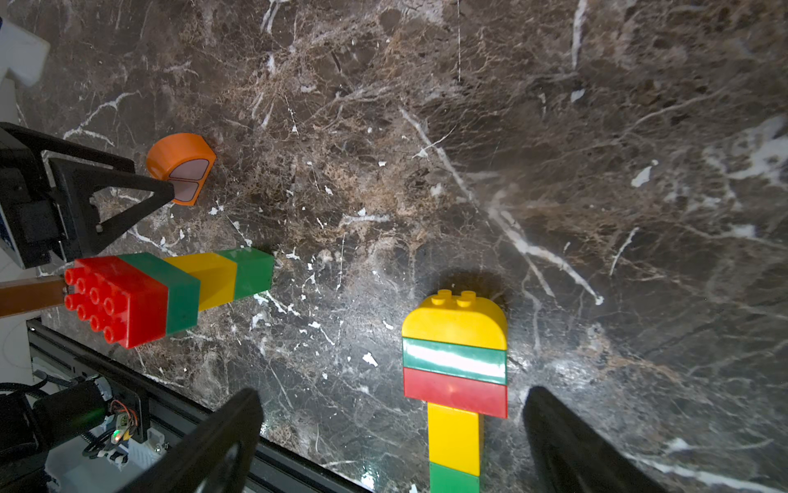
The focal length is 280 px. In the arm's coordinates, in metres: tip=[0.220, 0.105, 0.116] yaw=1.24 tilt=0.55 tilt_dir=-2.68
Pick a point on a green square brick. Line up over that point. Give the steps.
Green square brick: pixel (182, 284)
Going straight down, the gripper lands at: (447, 324)
Offset right in the picture ≈ -0.159 m
Offset up in the picture ≈ 0.018 m
Picture right, in the arm's axes = (cos(yaw), sin(yaw)) = (cos(1.24), sin(1.24)) = (0.325, 0.946)
Picture up, in the arm's axes = (-sin(yaw), cos(yaw)) = (-0.946, 0.325)
Move = offset right · picture right + offset up · picture up = -0.159 · (0.325, 0.946) + 0.018 · (-0.946, 0.325) = (-0.069, -0.145) m
Target = tip + move = (0.220, 0.105) + (-0.069, -0.145) = (0.151, -0.040) m
Distance to move = √((-0.069)² + (-0.145)²) = 0.161 m
Lined up before the move (within 0.02 m)? 0.161 ≥ 0.02, so no
